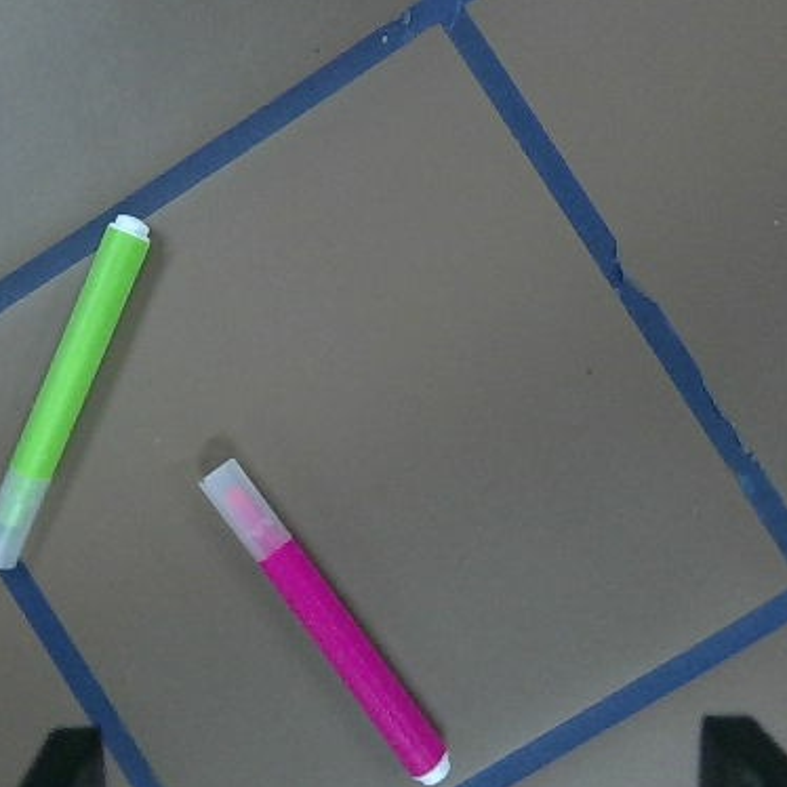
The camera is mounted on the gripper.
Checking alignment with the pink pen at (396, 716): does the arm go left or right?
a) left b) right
b
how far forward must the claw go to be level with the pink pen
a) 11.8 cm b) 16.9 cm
b
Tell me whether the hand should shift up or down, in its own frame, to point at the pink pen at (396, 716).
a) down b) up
a
